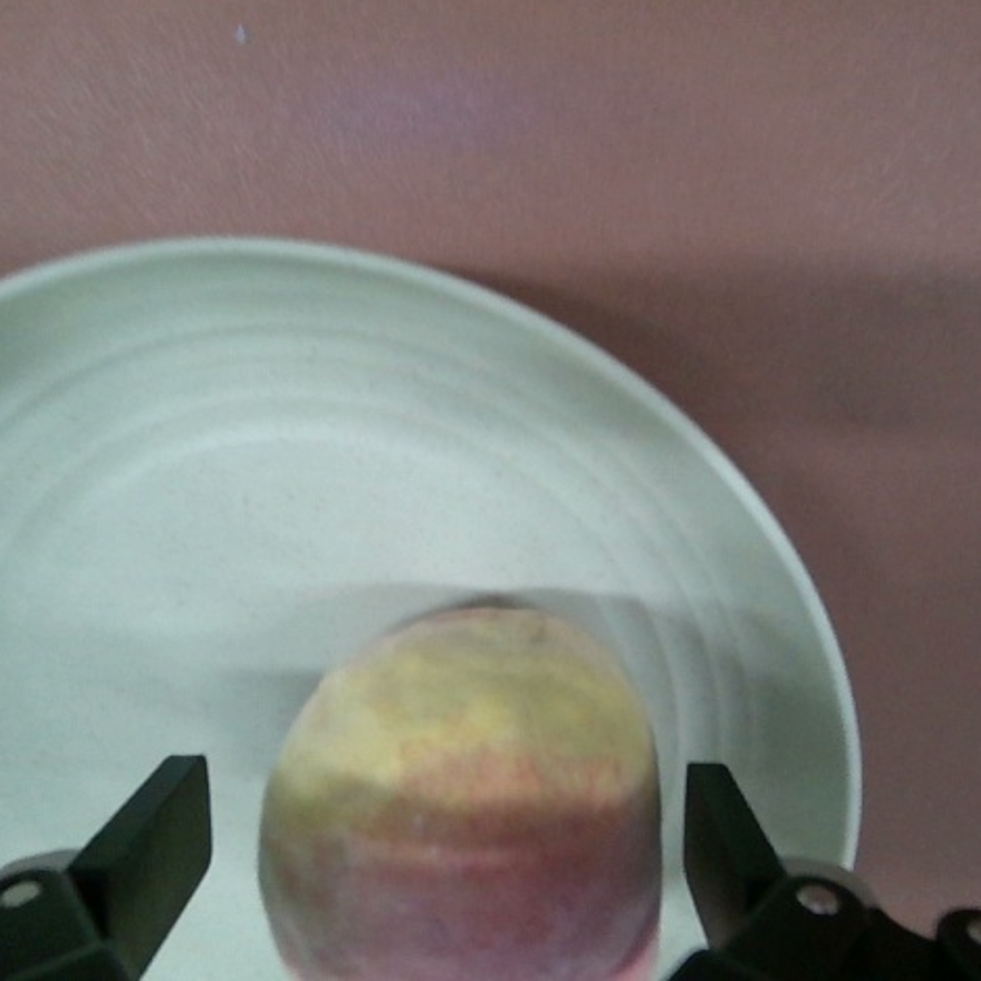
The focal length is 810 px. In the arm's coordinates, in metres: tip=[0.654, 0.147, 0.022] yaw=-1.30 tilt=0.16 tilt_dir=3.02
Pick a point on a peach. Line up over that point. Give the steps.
Peach: at (464, 804)
Going straight down, the gripper lands at: (455, 777)
Offset right in the image: about 0.005 m
Offset up in the image: about 0.018 m (measured in the arm's xy plane; from this camera angle, the point appears below the landing spot)
Image right, in the arm's axes = (cos(yaw), sin(yaw)) = (cos(-1.30), sin(-1.30)) = (0.267, -0.964)
Image up, in the arm's axes = (-sin(yaw), cos(yaw)) = (0.964, 0.267)
Move = offset right * image right + offset up * image up = 0.005 * (0.267, -0.964) + 0.018 * (0.964, 0.267) = (0.019, 0.000) m
Target = tip + move = (0.654, 0.147) + (0.019, 0.000) = (0.673, 0.147) m
Distance to move = sqrt(0.019^2 + 0.000^2) = 0.019 m
Lined up before the move (within 0.02 m)? 0.019 < 0.02, so yes
